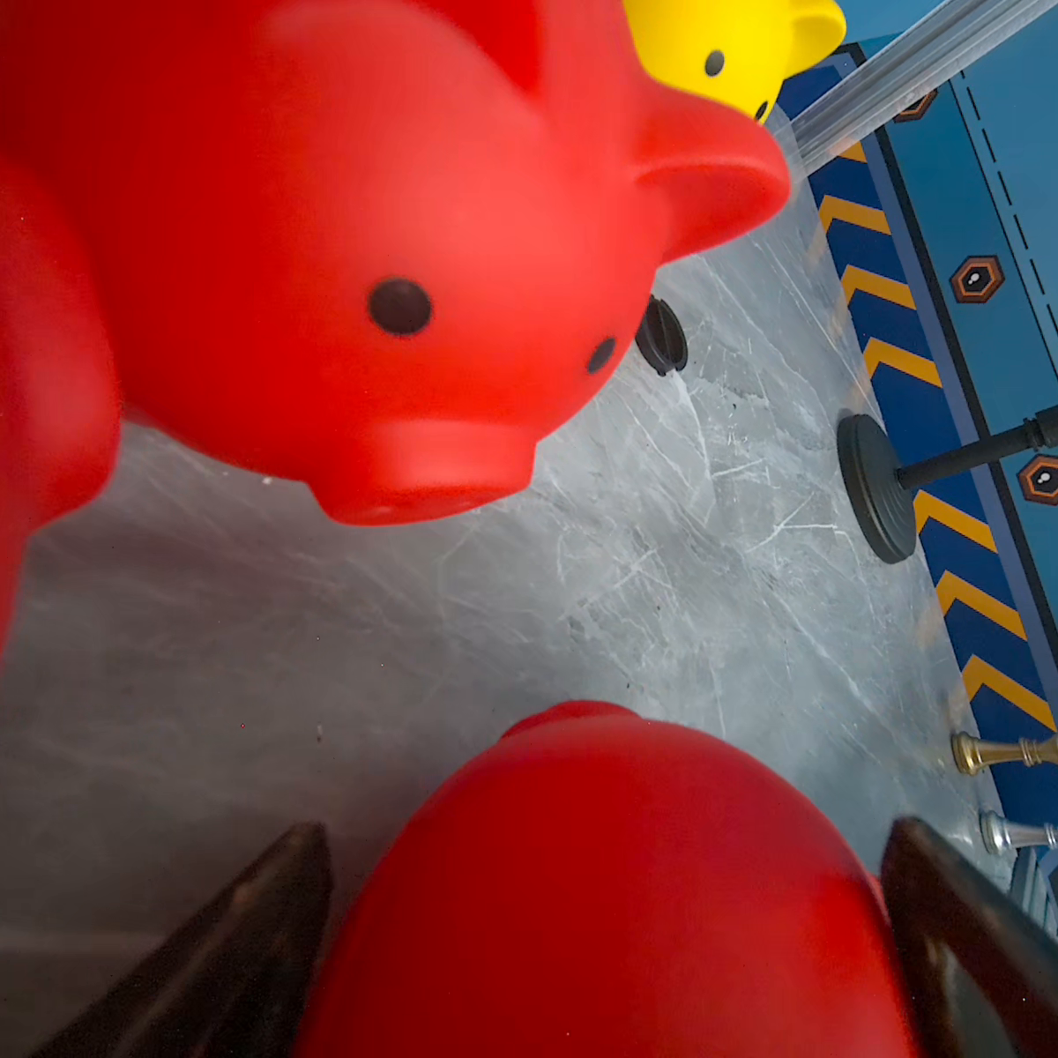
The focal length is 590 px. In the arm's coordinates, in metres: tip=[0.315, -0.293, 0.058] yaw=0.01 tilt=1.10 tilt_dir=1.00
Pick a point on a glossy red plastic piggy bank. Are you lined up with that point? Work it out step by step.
Glossy red plastic piggy bank: pixel (619, 897)
Spot straight below the gripper: (609, 855)
Offset right in the picture ≈ -0.016 m
Offset up in the picture ≈ -0.002 m
Picture right, in the arm's axes = (cos(yaw), sin(yaw)) = (cos(0.01), sin(0.01)) = (1.000, 0.010)
Picture up, in the arm's axes = (-sin(yaw), cos(yaw)) = (-0.010, 1.000)
Move = offset right × picture right + offset up × picture up = -0.016 × (1.000, 0.010) + (-0.002) × (-0.010, 1.000) = (-0.016, -0.002) m
Goal = tip + move = (0.315, -0.293) + (-0.016, -0.002) = (0.299, -0.295) m
Length of the move = √((-0.016)² + (-0.002)²) = 0.016 m
Lined up (within 0.02 m)? 0.016 < 0.02, so yes
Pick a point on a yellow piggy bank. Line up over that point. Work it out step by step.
Yellow piggy bank: pixel (725, 49)
Spot straight below the gripper: (609, 855)
Offset right in the picture ≈ 0.051 m
Offset up in the picture ≈ 0.232 m
Picture right, in the arm's axes = (cos(yaw), sin(yaw)) = (cos(0.01), sin(0.01)) = (1.000, 0.010)
Picture up, in the arm's axes = (-sin(yaw), cos(yaw)) = (-0.010, 1.000)
Move = offset right × picture right + offset up × picture up = 0.051 × (1.000, 0.010) + 0.232 × (-0.010, 1.000) = (0.049, 0.233) m
Goal = tip + move = (0.315, -0.293) + (0.049, 0.233) = (0.364, -0.060) m
Length of the move = √(0.049² + 0.233²) = 0.238 m
Lined up to begin with (within 0.02 m)? 0.238 ≥ 0.02, so no
